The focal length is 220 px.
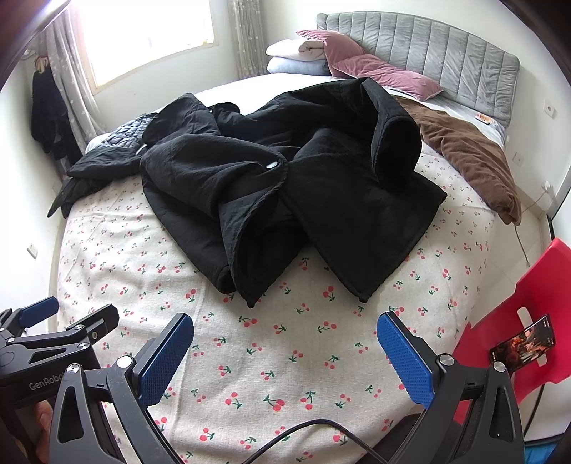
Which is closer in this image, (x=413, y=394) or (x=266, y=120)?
(x=413, y=394)

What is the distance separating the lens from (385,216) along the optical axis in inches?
10.80

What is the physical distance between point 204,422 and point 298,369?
10.3cm

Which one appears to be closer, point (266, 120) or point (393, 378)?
point (393, 378)

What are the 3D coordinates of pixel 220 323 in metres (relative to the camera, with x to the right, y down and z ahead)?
(-0.068, 0.076, 0.210)

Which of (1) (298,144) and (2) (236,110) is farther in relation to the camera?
(2) (236,110)

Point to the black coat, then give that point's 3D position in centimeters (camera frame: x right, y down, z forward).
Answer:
(286, 178), at (-0.1, -8.4, 25.6)

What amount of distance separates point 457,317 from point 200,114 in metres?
0.62

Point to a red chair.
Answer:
(528, 303)

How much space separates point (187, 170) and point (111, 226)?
0.21 metres

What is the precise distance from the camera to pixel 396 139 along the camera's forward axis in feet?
0.76

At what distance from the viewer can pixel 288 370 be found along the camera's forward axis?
0.583 feet

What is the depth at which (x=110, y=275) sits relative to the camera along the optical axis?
26.2 centimetres

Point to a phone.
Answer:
(523, 343)

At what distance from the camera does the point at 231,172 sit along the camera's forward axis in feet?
0.87

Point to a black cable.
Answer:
(322, 422)

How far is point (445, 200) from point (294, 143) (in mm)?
309

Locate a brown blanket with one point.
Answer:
(471, 154)

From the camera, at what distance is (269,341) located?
0.645 ft

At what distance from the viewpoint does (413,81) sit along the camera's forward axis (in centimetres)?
84.6

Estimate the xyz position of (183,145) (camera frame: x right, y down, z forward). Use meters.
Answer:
(-0.165, -0.167, 0.298)

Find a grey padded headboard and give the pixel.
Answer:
[446, 54]

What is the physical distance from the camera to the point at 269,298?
0.23 metres
